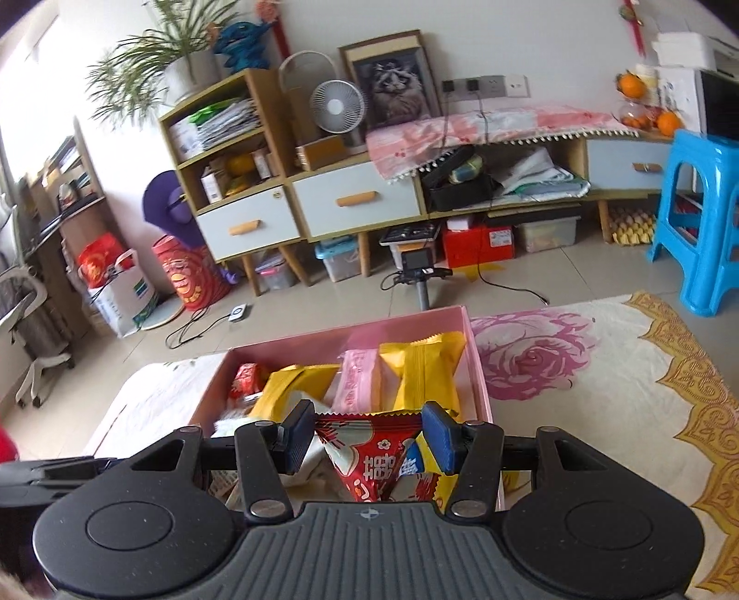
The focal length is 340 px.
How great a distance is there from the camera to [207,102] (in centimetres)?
86.7

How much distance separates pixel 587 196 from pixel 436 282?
0.571 metres

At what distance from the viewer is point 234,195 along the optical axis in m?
1.030

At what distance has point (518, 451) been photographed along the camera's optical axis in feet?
0.276

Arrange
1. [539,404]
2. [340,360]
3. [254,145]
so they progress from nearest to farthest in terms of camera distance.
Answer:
1. [539,404]
2. [340,360]
3. [254,145]

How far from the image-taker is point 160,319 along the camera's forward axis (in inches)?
55.89

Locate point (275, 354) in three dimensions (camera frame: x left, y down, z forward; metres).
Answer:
(0.100, 0.029, 0.349)

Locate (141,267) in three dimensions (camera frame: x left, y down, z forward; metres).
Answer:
(1.243, -0.317, 1.538)

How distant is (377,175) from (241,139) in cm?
44.3

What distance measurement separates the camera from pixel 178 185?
1107mm

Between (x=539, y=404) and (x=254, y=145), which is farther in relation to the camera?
(x=254, y=145)

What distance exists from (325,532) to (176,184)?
1.429 metres

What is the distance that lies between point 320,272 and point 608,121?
1.159 m

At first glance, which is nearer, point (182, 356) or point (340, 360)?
point (340, 360)

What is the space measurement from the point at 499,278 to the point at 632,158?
0.624m

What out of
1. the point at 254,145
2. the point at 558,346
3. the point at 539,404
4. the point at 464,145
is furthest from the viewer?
the point at 254,145

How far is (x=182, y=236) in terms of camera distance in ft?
3.806

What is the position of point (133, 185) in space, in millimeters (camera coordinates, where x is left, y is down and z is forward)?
(1161, -690, 1276)

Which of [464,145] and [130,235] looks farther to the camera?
[130,235]

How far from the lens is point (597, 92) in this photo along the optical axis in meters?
0.826

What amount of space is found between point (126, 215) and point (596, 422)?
197.5 centimetres

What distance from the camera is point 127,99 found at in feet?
2.899

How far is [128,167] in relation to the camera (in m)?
1.219
